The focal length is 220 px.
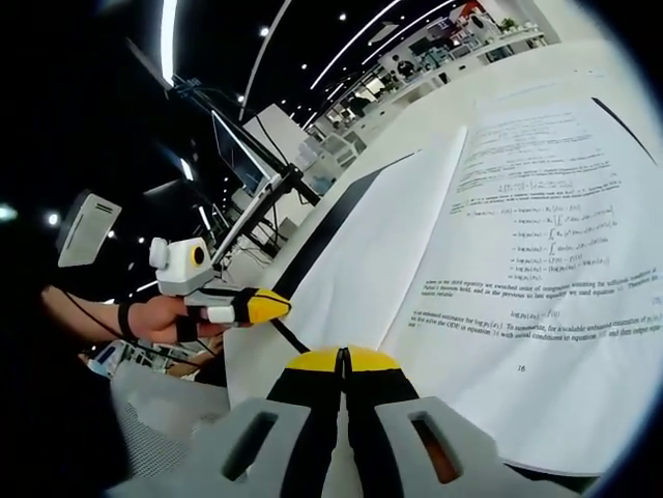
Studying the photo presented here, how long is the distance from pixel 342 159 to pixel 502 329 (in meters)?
3.46

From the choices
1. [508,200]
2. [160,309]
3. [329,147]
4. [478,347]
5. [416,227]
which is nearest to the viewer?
[478,347]

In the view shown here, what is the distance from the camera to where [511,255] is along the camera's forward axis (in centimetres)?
8.6

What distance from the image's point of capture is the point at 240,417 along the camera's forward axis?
4.6cm

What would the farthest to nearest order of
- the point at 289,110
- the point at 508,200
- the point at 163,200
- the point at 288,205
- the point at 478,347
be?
1. the point at 289,110
2. the point at 288,205
3. the point at 163,200
4. the point at 508,200
5. the point at 478,347

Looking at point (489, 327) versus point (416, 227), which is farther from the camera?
point (416, 227)

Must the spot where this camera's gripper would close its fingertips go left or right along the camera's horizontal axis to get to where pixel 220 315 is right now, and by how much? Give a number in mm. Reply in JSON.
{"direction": "left", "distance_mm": 140}

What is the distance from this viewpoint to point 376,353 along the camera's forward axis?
0.340 feet

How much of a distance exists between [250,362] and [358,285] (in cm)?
18.9

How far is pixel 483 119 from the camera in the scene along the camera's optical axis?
8.57 inches

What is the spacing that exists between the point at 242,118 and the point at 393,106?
3.38 metres

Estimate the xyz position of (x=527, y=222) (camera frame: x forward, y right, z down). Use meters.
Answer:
(0.086, 0.103, -0.017)

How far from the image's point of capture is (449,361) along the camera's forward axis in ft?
0.26

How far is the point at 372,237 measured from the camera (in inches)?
8.71

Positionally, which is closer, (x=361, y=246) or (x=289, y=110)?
(x=361, y=246)

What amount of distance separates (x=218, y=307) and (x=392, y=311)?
0.19m

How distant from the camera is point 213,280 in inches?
11.01

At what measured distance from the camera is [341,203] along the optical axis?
0.41 metres

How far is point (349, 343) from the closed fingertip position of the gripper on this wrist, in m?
0.01

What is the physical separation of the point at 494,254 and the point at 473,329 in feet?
0.14

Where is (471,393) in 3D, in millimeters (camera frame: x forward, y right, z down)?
(61, 51, 54)

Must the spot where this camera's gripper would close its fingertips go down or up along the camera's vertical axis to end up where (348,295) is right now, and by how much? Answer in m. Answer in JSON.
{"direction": "up", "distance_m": 0.028}

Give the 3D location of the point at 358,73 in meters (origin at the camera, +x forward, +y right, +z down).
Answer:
(4.208, 0.485, -4.632)

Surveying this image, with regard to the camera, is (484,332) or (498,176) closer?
(484,332)

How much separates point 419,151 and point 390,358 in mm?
301

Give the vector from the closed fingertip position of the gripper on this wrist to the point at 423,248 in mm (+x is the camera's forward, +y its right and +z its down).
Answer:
(20, 54, -65)

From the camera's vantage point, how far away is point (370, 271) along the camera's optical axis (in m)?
0.18
